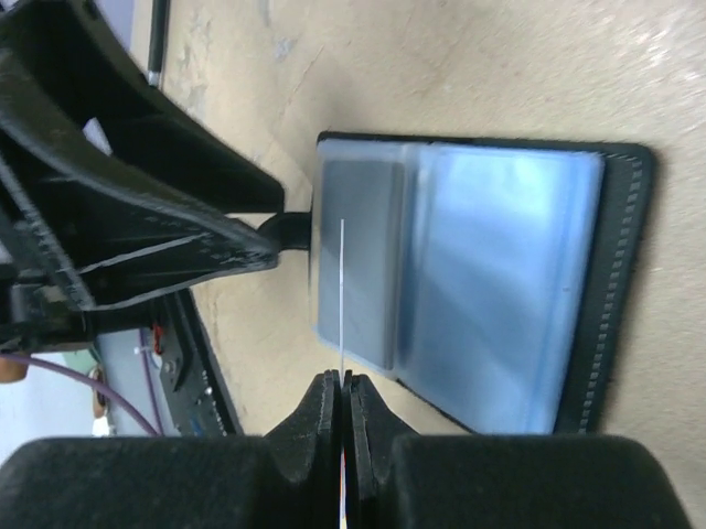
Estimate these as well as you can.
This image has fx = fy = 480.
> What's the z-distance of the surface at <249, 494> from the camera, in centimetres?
Roughly 3.1 centimetres.
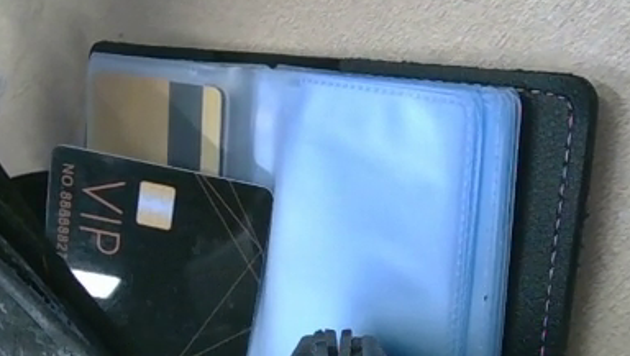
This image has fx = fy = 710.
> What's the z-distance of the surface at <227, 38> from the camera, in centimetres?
Roughly 18.6 centimetres.
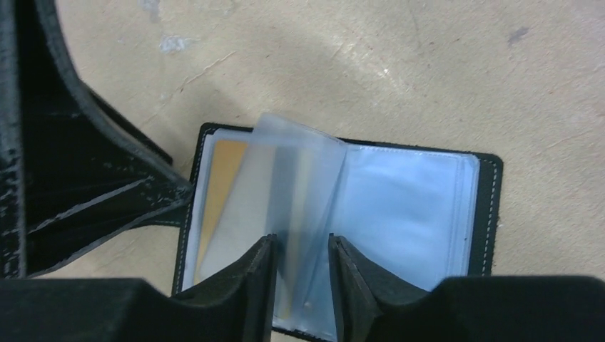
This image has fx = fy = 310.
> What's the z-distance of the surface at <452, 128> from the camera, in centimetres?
Roughly 15.1 centimetres.
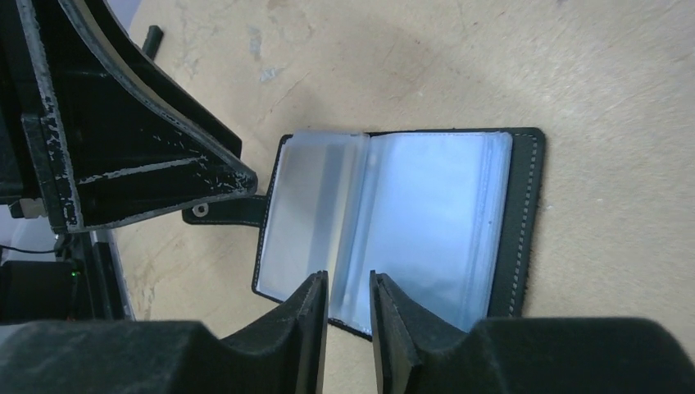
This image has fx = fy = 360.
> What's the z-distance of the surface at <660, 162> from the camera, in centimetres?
Roughly 12.0 centimetres.
